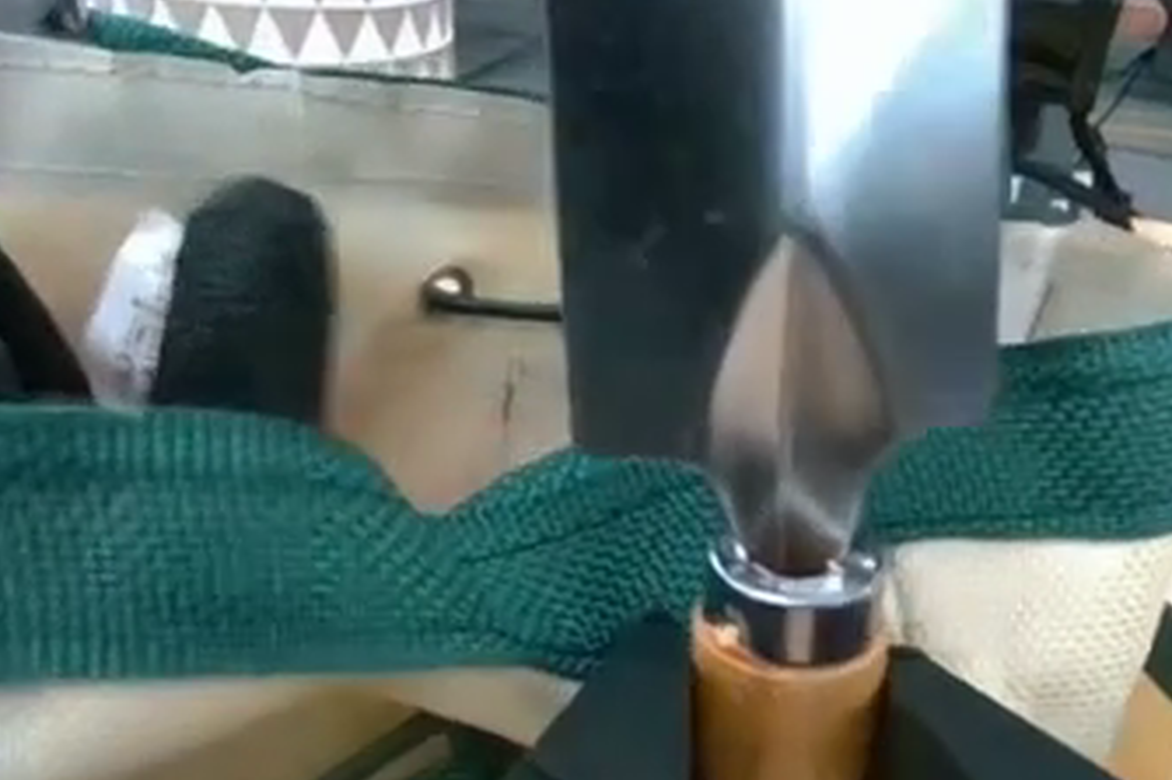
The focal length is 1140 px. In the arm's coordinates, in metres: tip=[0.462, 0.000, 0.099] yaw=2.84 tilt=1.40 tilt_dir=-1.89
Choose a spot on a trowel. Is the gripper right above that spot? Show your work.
Trowel: at (778, 323)
Going straight down, the gripper lands: below the image
Error right in the image ≈ -0.011 m
Error up in the image ≈ -0.017 m (measured parallel to the ground, though from here the point appears above the landing spot)
Image right, in the arm's axes = (cos(yaw), sin(yaw)) = (cos(2.84), sin(2.84)) = (-0.955, 0.297)
Image up, in the arm's axes = (-sin(yaw), cos(yaw)) = (-0.297, -0.955)
Move = error right × image right + error up × image up = -0.011 × (-0.955, 0.297) + (-0.017) × (-0.297, -0.955) = (0.016, 0.013) m
Target = tip + move = (0.462, 0.000) + (0.016, 0.013) = (0.478, 0.013) m
Distance to move = √(0.016² + 0.013²) = 0.021 m
Lined up (within 0.02 m)? 0.021 ≥ 0.02, so no
